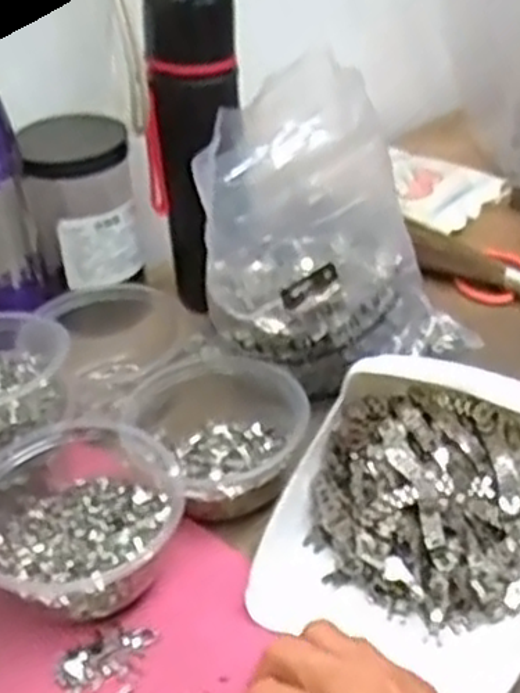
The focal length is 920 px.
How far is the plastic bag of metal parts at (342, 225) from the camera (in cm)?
64.3
